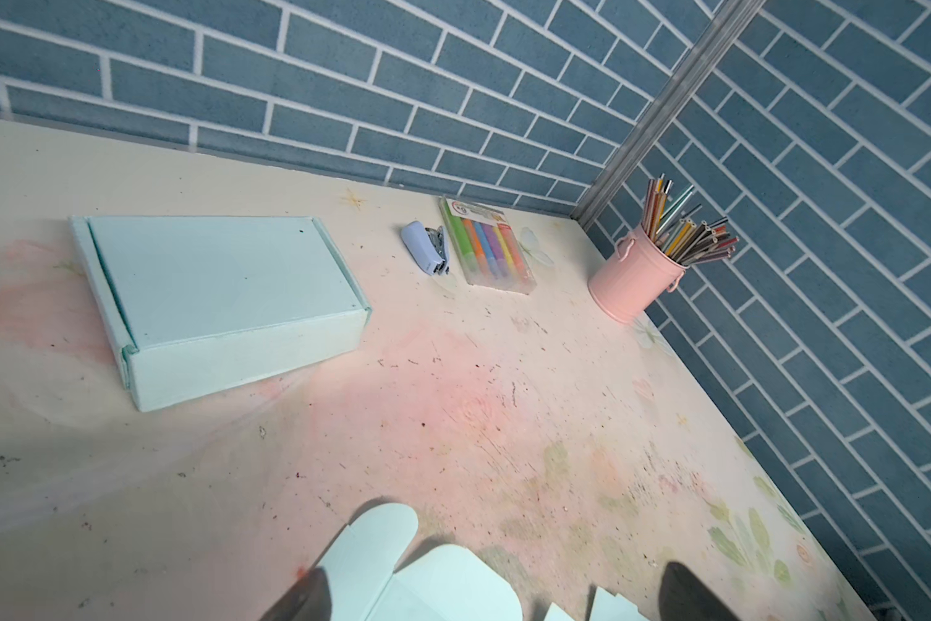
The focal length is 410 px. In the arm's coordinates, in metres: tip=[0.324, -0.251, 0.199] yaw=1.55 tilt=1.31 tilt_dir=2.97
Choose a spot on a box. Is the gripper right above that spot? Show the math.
Box: at (230, 299)
Spot straight below the gripper: below the image
Error right in the image ≈ -0.111 m
Error up in the image ≈ 0.187 m
Image right, in the arm's axes = (cos(yaw), sin(yaw)) = (cos(1.55), sin(1.55)) = (0.021, 1.000)
Image up, in the arm's axes = (-sin(yaw), cos(yaw)) = (-1.000, 0.021)
Move = error right × image right + error up × image up = -0.111 × (0.021, 1.000) + 0.187 × (-1.000, 0.021) = (-0.189, -0.107) m
New position = tip + move = (0.324, -0.251) + (-0.189, -0.107) = (0.135, -0.358) m
Length of the move = √((-0.189)² + (-0.107)²) = 0.217 m
Lined up (within 0.02 m)? 0.217 ≥ 0.02, so no
